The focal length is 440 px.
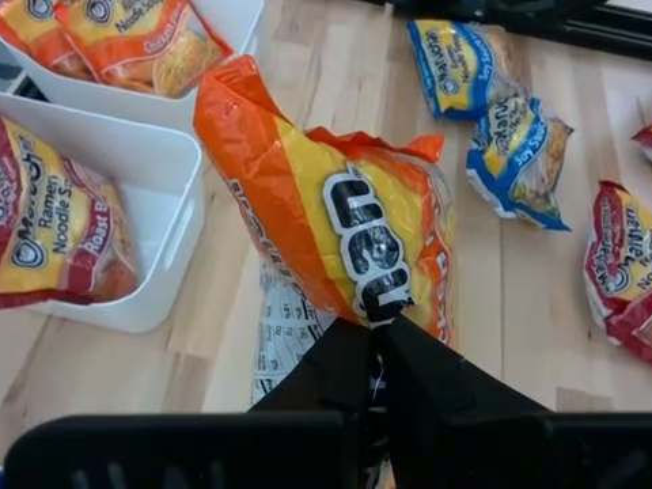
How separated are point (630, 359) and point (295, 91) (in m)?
0.401

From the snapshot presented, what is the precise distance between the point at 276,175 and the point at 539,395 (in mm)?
327

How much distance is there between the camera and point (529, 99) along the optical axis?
405 mm

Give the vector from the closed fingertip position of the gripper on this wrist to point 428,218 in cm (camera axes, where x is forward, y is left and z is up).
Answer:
(0.2, -1.5, 2.7)

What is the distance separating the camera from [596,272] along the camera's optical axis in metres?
0.346

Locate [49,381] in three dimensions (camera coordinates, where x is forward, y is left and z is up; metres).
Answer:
(0.305, 0.194, -0.096)

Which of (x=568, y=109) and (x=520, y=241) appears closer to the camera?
(x=520, y=241)

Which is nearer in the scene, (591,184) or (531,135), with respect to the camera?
(531,135)

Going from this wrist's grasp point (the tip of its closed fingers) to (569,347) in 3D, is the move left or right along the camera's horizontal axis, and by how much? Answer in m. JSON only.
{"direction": "right", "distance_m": 0.191}

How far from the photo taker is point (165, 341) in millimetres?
328

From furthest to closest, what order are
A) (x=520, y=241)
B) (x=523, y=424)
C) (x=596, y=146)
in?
(x=596, y=146) > (x=520, y=241) > (x=523, y=424)

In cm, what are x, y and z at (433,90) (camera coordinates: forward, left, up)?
(45.9, -11.3, 16.1)

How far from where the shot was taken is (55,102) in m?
0.392

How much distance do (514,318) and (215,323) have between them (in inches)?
9.65

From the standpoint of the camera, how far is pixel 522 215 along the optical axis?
1.278 feet

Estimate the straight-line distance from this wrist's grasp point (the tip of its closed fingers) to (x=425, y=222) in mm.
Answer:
29

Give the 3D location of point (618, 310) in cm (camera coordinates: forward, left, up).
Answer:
(33.4, -22.6, -5.1)

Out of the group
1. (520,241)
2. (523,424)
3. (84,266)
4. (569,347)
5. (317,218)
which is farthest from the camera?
(520,241)

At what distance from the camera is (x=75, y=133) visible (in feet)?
1.101

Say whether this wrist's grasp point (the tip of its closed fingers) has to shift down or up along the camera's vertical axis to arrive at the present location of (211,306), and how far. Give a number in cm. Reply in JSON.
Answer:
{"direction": "down", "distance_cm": 2.8}

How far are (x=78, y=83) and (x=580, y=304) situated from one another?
0.468 m

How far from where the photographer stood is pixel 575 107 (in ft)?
1.656

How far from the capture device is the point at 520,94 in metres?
0.461

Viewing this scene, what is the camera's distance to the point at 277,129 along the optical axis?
0.097 meters

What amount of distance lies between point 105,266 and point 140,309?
42 millimetres

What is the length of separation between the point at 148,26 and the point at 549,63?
0.462m

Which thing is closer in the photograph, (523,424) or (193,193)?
(523,424)
